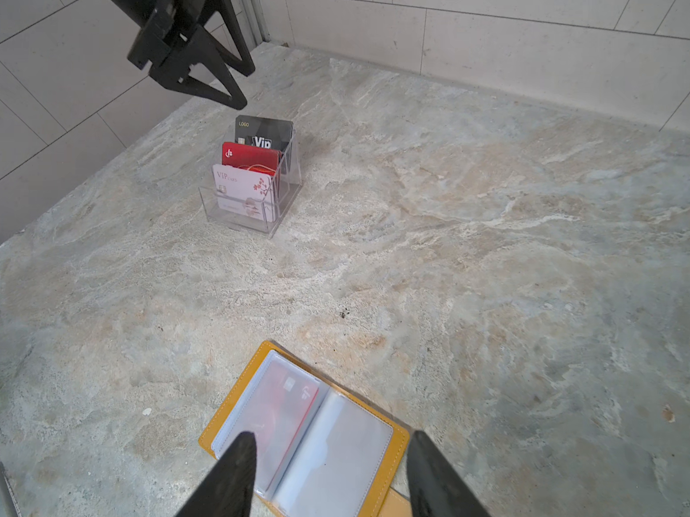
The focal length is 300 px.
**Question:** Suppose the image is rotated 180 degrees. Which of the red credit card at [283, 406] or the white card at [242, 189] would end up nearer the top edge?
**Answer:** The red credit card.

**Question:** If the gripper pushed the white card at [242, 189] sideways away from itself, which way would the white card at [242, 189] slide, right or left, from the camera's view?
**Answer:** Left.

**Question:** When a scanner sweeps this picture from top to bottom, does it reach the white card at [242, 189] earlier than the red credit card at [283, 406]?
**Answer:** Yes.

